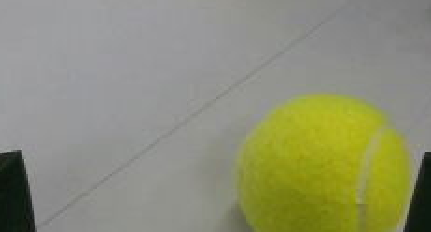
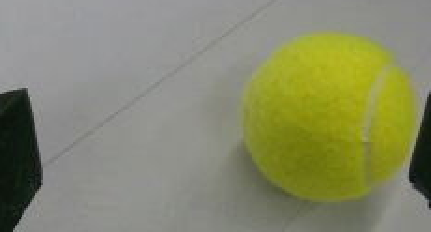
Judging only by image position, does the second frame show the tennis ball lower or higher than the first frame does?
higher

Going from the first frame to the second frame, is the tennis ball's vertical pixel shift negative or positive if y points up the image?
positive

